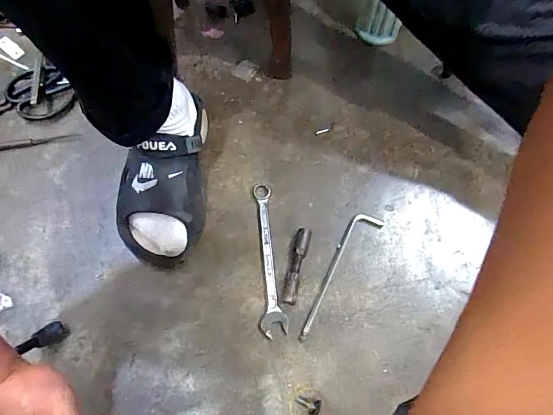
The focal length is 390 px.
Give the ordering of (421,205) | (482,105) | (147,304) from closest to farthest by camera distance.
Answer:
(147,304) < (421,205) < (482,105)

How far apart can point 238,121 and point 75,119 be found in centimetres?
26.5

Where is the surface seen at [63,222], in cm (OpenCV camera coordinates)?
(-31.1, 2.1, 57.3)

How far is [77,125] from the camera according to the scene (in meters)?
0.635

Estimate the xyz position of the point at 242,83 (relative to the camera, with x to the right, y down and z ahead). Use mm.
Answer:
(-58, -213, 675)

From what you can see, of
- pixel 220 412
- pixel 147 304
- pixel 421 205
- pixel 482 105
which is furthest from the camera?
pixel 482 105

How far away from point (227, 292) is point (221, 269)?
0.107 feet

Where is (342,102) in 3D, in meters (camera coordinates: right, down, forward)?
(0.112, -0.176, 0.661)

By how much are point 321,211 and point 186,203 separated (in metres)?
0.194

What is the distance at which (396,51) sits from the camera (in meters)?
0.716

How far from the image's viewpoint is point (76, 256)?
1.790 ft

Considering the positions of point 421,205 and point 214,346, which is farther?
point 421,205

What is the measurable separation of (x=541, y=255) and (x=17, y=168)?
69.5 centimetres

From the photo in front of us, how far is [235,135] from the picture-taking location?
62.5 centimetres

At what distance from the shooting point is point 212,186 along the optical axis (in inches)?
22.85

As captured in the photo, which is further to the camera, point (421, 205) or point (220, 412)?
point (421, 205)

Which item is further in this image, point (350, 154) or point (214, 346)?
point (350, 154)

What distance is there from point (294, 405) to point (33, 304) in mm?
356

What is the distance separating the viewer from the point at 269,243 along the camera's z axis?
0.539 metres

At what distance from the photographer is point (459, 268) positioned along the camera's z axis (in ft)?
1.749

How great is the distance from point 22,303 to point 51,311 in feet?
0.136

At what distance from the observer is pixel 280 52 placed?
2.012 feet

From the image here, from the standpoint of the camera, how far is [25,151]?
619 mm
